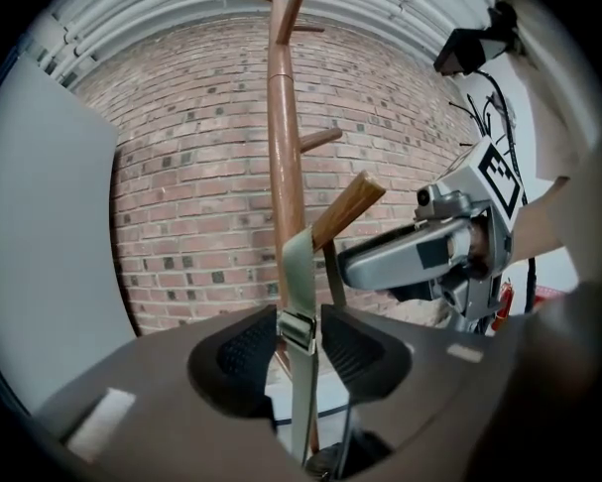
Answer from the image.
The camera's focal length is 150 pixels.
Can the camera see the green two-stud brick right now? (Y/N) N
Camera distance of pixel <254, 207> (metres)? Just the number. 0.451
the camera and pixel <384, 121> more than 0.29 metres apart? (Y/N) Y
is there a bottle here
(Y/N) N
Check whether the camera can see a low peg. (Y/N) Y
